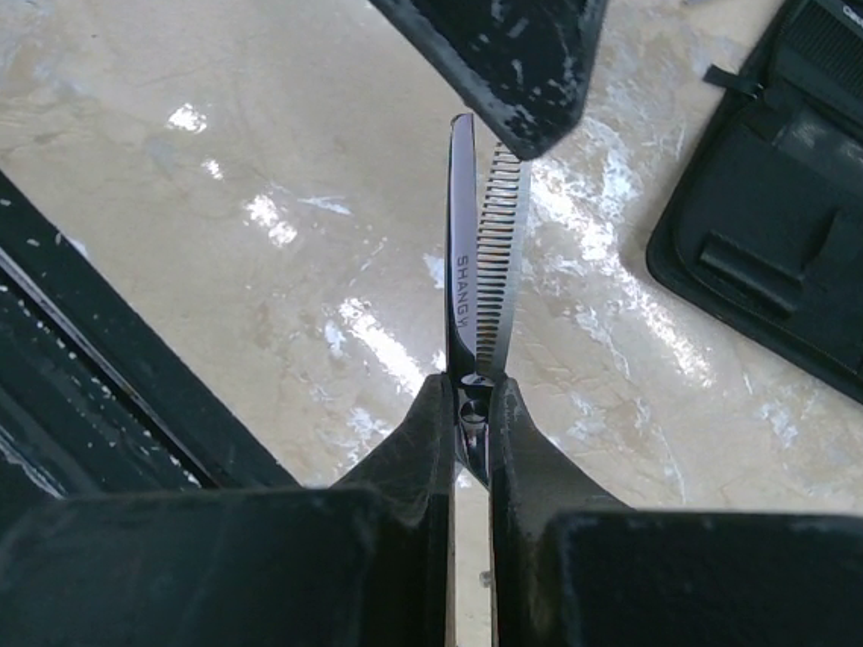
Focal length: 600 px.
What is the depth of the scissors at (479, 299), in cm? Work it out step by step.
Real size ≈ 1.6 cm
Endpoints: (447, 298), (515, 302)
Size in the image = √((515 - 447)² + (302 - 298)²) = 68 px
Distance = focal length × real size / size in the image = 600 × 1.6 / 68 = 14.1 cm
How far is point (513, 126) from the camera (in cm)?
9.7
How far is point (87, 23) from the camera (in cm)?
29.9
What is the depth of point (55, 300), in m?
0.320
